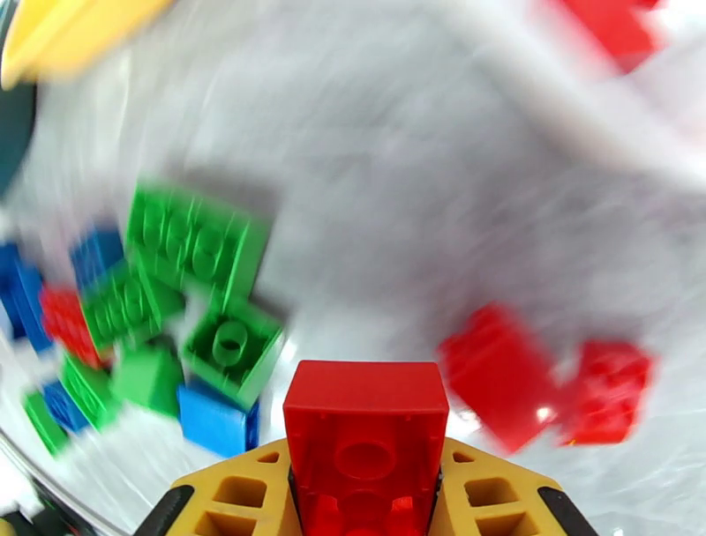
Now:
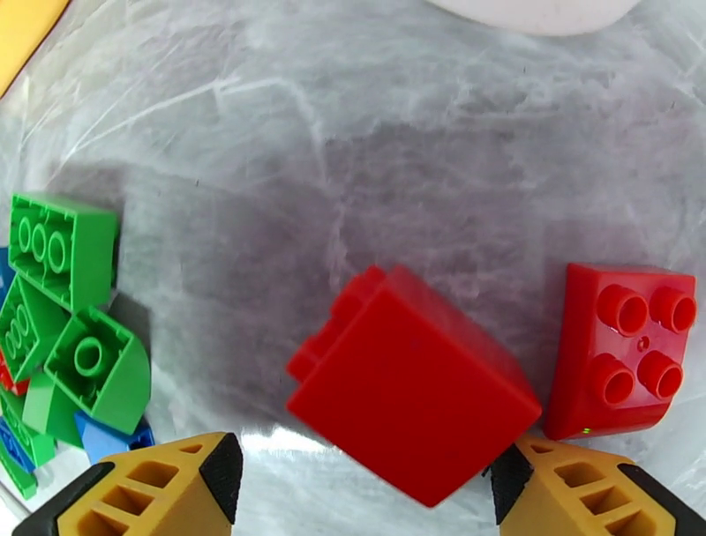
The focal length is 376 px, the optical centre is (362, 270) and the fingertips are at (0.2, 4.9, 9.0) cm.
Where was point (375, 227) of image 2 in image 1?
[484, 279]
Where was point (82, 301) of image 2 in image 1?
[234, 297]
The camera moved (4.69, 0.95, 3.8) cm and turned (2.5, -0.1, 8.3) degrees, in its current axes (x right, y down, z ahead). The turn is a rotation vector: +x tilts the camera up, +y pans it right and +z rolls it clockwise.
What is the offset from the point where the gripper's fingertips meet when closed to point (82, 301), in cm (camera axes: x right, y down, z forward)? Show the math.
Same point in image 1: (234, 297)
Lens distortion: too large to triangulate
Depth by eye ~ 9.3 cm
Right of the camera ~ -9.0 cm
Down from the camera ~ 1.0 cm
Offset = (right, down, depth) - fingertips = (-9.0, 1.0, 9.3) - (0.2, 4.9, 9.0) = (-9.2, -3.9, 0.3) cm
Between the fingers? no
